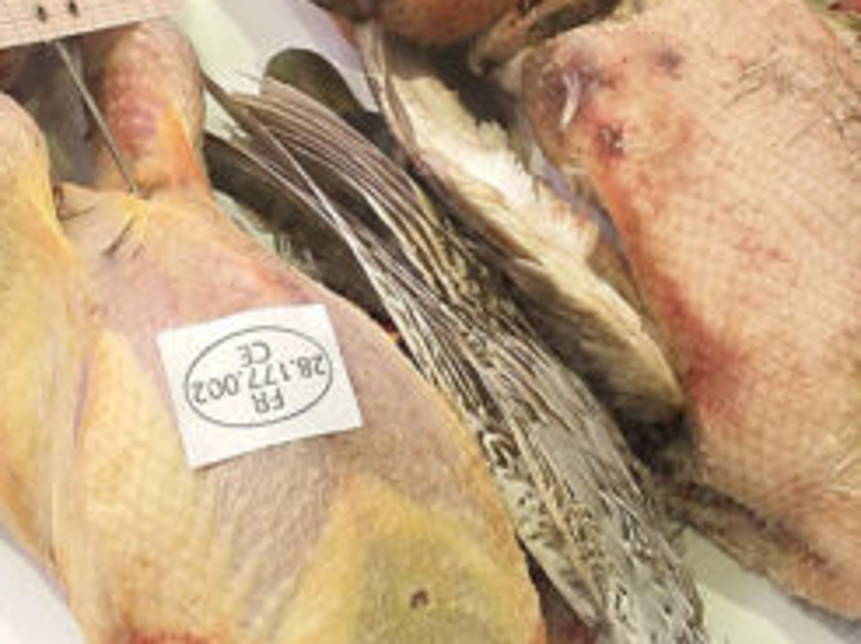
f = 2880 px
Input: How broad is the white paper tag at column 257, row 383?
A. 3.9 cm B. 6.8 cm C. 11.7 cm
Output: A
Input: camera to the white paper tag at column 257, row 383 distance pls
A. 43.6 cm B. 30.5 cm C. 62.4 cm
Output: C
